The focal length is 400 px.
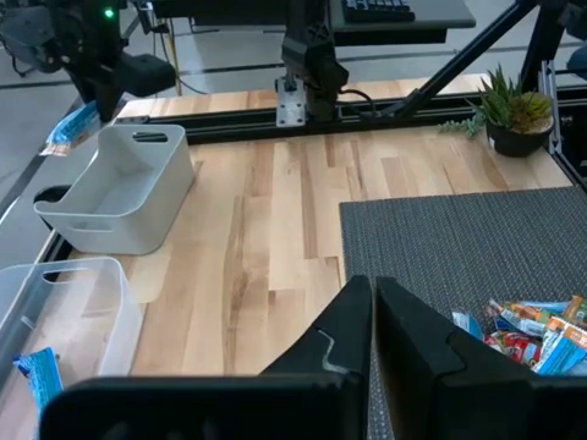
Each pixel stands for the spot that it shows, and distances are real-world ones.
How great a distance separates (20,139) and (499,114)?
8.691 ft

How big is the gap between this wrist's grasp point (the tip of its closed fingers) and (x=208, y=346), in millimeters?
370

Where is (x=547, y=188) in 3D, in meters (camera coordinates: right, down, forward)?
(0.373, -0.046, 0.545)

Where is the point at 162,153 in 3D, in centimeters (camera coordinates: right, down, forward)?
(-20.5, -10.5, 64.8)

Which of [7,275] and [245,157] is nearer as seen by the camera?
[7,275]

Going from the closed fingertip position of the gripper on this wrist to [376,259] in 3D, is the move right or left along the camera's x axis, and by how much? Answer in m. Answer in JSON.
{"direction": "right", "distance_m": 0.083}

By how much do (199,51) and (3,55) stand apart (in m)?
1.54

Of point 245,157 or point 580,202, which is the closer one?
point 580,202

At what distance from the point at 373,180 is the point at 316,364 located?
22.07 inches

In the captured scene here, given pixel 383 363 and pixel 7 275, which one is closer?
pixel 383 363

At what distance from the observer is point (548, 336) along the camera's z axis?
0.33m

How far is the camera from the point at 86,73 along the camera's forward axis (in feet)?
1.50

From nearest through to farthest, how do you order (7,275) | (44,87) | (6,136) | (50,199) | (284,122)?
(7,275), (50,199), (284,122), (6,136), (44,87)

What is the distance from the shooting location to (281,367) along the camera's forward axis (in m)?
0.06

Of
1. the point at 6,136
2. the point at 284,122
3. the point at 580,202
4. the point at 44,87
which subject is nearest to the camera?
the point at 580,202

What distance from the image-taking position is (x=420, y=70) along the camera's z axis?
2452 millimetres

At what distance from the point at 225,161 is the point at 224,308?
285mm

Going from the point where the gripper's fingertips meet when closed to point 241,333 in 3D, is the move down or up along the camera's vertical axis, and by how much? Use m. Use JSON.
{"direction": "down", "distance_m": 0.106}

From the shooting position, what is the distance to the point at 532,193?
0.54 m

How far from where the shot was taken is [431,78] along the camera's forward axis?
64.3 cm

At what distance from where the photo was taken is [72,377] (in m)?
0.43

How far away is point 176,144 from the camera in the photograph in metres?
0.58

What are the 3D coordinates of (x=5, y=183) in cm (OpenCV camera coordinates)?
(-144.7, -18.2, 214.8)

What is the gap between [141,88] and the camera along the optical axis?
1.450 ft

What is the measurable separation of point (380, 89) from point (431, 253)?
1.357 feet

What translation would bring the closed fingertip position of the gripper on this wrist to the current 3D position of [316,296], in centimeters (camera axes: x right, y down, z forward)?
(0.6, 7.0, 36.0)

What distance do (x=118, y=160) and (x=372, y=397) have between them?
525 mm
